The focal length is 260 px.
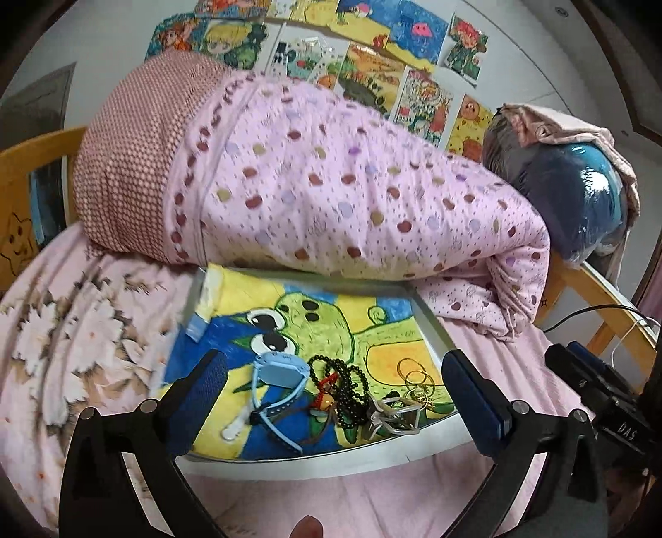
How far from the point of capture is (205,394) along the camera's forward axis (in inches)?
3.30

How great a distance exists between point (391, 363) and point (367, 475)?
6.15 inches

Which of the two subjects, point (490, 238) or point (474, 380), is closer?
point (474, 380)

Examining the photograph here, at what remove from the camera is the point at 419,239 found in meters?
0.314

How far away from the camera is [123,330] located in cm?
22.6

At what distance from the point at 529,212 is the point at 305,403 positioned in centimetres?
44.5

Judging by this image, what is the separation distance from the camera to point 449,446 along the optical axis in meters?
0.228

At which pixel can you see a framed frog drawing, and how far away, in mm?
(314, 314), 355 mm

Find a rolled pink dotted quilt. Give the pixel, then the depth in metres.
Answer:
[331, 182], 0.296 metres

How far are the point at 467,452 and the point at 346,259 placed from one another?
0.966 ft

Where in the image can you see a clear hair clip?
(393, 414)

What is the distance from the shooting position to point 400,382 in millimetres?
297

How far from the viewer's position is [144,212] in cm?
25.7

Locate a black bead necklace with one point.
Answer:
(347,385)

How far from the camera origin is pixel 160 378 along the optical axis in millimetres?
203

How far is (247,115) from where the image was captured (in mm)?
292

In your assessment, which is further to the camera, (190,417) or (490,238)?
(490,238)

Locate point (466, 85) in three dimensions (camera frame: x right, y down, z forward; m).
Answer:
(0.632, -0.917, 0.813)

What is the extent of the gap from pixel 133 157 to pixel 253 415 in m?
0.349

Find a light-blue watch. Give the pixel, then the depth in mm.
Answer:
(278, 374), 227 mm

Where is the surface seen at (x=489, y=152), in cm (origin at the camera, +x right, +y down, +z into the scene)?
(51.6, -41.7, 64.2)
